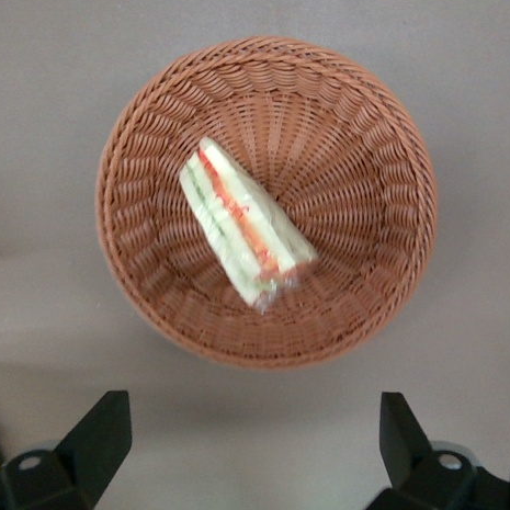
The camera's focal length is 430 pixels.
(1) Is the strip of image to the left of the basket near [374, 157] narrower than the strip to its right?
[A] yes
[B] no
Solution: B
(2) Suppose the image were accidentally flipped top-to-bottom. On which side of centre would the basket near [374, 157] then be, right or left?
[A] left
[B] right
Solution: B
